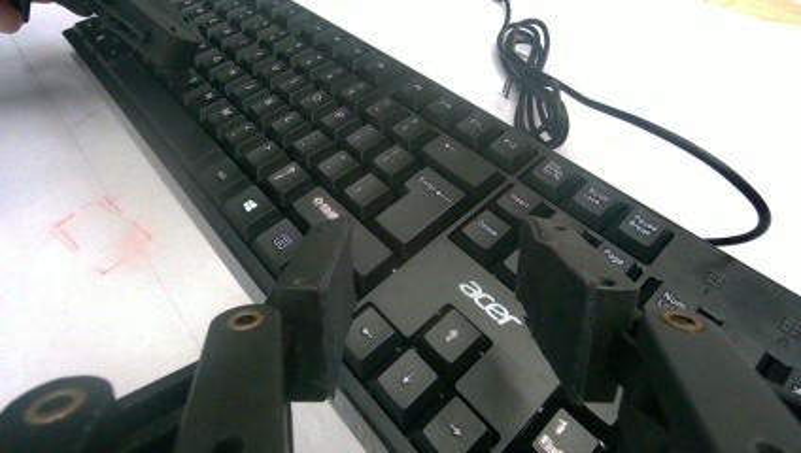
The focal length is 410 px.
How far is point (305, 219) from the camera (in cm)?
15.7
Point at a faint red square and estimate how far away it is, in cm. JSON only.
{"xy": [101, 234], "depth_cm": 18.0}
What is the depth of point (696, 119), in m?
0.22
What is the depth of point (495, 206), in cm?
15.6
